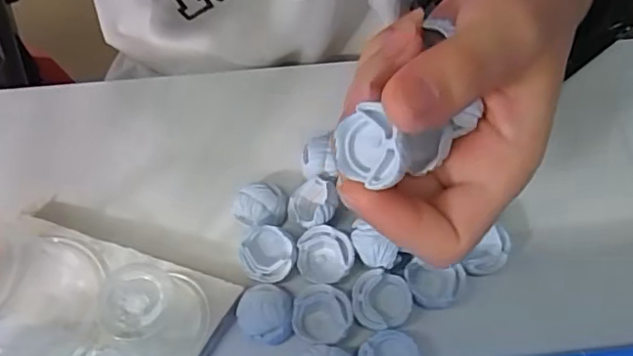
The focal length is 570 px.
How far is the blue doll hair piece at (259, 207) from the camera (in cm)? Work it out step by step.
Opposite edges: (232, 204), (287, 204)
Physical size ~ 2.4 cm
Size in the image = 287 - 232 = 55 px
Depth = focal length * physical size / size in the image = 570 * 2.4 / 55 = 24.9 cm
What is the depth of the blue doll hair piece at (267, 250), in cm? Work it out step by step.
Opposite edges: (238, 254), (296, 254)
Physical size ~ 2.5 cm
Size in the image = 296 - 238 = 58 px
Depth = focal length * physical size / size in the image = 570 * 2.5 / 58 = 24.6 cm
